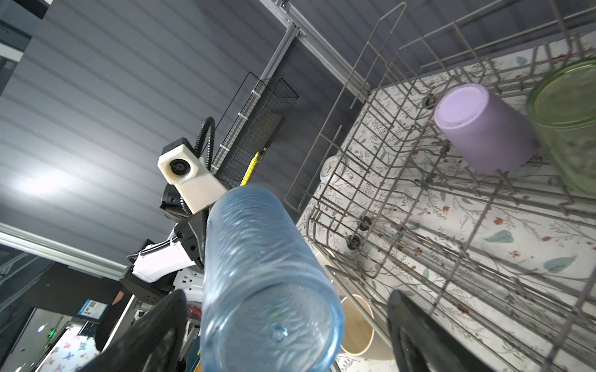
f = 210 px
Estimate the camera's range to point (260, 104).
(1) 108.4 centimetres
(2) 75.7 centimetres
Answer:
2
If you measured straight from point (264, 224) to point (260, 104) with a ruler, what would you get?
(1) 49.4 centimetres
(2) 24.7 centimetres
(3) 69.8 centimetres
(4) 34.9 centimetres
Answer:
3
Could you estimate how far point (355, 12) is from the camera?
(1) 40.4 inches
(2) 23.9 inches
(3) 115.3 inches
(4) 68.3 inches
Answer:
2
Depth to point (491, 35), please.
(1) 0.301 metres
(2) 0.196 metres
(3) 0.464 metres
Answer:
3
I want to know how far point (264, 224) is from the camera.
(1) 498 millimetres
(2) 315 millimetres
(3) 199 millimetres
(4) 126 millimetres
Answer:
4
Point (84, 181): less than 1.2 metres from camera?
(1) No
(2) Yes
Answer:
2
